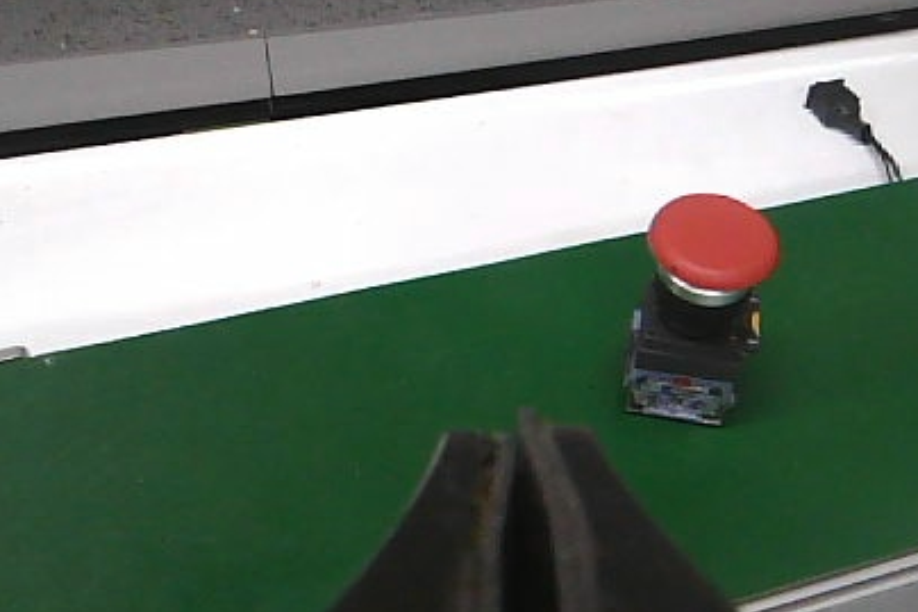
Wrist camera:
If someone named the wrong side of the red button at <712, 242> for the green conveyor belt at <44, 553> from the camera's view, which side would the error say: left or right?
Right.
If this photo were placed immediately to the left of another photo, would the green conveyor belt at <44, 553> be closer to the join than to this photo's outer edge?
No.
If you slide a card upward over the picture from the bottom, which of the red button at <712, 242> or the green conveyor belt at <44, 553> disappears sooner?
The green conveyor belt.
